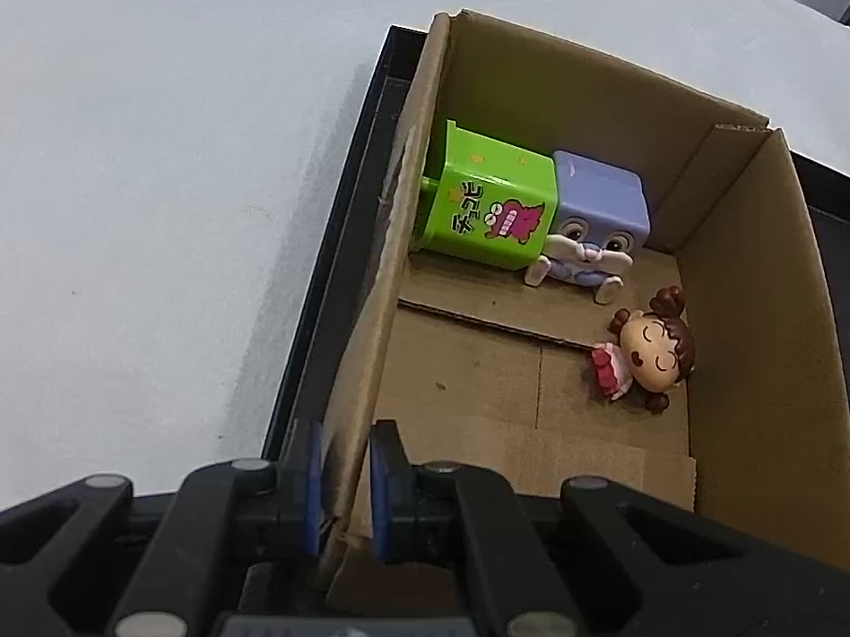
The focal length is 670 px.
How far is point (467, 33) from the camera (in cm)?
23.2
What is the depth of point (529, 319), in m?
0.261
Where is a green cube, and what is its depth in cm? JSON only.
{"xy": [485, 208], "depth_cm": 24.1}
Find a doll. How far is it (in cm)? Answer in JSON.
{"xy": [651, 351], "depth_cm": 23.1}
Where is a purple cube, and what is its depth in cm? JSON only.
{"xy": [602, 217], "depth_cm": 24.4}
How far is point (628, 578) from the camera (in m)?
0.067
